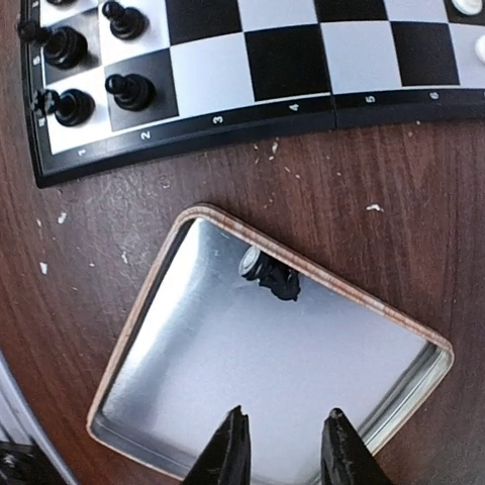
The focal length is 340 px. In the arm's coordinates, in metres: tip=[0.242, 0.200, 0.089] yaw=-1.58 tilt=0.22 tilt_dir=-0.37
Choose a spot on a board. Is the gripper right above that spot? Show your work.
Board: pixel (239, 70)
Spot straight below the gripper: (271, 315)
Gap right in the picture ≈ -0.012 m
Gap up in the picture ≈ 0.115 m
Picture right, in the arm's axes = (cos(yaw), sin(yaw)) = (cos(-1.58), sin(-1.58)) = (-0.009, -1.000)
Picture up, in the arm's axes = (-sin(yaw), cos(yaw)) = (1.000, -0.009)
Move = gap right · picture right + gap up · picture up = -0.012 · (-0.009, -1.000) + 0.115 · (1.000, -0.009) = (0.115, 0.011) m
Goal = tip + move = (0.242, 0.200) + (0.115, 0.011) = (0.357, 0.211) m
Length of the move = √(0.115² + 0.011²) = 0.116 m
Lined up (within 0.02 m)? 0.116 ≥ 0.02, so no
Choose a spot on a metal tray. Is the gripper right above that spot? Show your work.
Metal tray: pixel (210, 344)
Spot straight below the gripper: (271, 315)
Gap right in the picture ≈ -0.033 m
Gap up in the picture ≈ -0.015 m
Picture right, in the arm's axes = (cos(yaw), sin(yaw)) = (cos(-1.58), sin(-1.58)) = (-0.009, -1.000)
Picture up, in the arm's axes = (-sin(yaw), cos(yaw)) = (1.000, -0.009)
Move = gap right · picture right + gap up · picture up = -0.033 · (-0.009, -1.000) + (-0.015) · (1.000, -0.009) = (-0.015, 0.033) m
Goal = tip + move = (0.242, 0.200) + (-0.015, 0.033) = (0.227, 0.233) m
Length of the move = √((-0.015)² + 0.033²) = 0.036 m
Lined up (within 0.02 m)? 0.036 ≥ 0.02, so no
